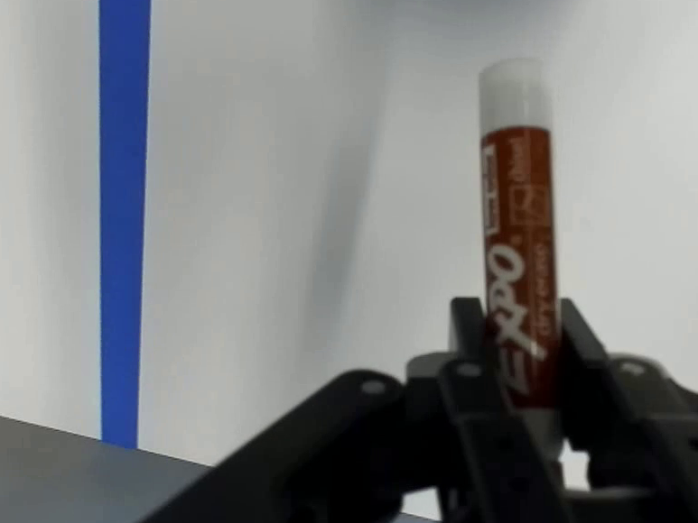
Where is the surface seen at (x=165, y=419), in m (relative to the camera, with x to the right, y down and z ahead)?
(-0.112, 0.097, 0.413)

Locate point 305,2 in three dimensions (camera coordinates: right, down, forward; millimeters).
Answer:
(-19, -113, 292)

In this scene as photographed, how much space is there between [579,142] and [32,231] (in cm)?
28.8

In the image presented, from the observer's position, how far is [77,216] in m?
0.36

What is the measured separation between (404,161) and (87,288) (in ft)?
0.64

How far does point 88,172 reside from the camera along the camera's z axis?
0.35 meters

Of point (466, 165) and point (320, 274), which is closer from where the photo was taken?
point (466, 165)

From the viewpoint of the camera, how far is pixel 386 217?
0.33 m

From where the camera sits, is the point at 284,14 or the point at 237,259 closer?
the point at 284,14

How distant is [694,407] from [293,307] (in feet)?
0.85

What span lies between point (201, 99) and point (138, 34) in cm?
3.9

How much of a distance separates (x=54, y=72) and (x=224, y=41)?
0.09 m

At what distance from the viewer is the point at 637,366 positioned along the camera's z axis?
0.12 meters

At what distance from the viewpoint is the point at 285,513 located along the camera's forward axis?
9.4 cm

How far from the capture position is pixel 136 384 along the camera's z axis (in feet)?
1.33

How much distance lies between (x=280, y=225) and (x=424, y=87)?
10.2 centimetres

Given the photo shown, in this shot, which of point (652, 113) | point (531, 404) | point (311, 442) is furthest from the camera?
point (652, 113)

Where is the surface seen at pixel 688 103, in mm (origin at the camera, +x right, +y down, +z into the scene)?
(147, -69, 279)

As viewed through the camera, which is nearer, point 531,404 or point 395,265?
point 531,404

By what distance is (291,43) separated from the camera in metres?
0.30

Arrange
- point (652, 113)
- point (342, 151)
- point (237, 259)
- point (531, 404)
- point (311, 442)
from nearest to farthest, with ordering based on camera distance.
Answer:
1. point (311, 442)
2. point (531, 404)
3. point (652, 113)
4. point (342, 151)
5. point (237, 259)

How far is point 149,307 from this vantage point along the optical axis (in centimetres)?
37.9

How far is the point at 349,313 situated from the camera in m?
0.36
